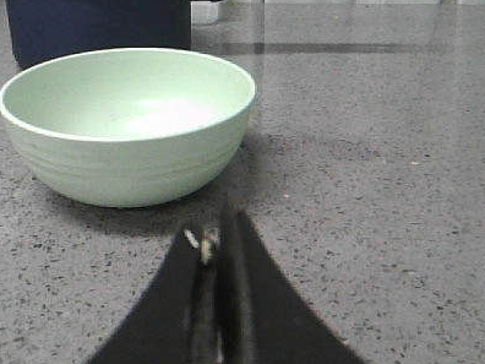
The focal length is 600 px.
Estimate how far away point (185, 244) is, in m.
0.100
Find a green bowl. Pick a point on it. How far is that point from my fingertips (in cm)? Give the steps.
Where the fingertips would meet: pixel (219, 264), depth ≈ 11.7 cm
Green bowl: pixel (127, 125), depth ≈ 38.0 cm
Forward = object depth - fingertip depth = 38.0 - 11.7 = 26.3 cm
Right of the fingertips ≈ -5.1 cm
Down from the fingertips ≈ -1.5 cm
Total distance = sqrt(forward^2 + right^2 + down^2) = sqrt(26.3^2 + (-5.1)^2 + (-1.5)^2) = 26.8 cm
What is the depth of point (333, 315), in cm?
23.9
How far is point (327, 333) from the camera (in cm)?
7.5
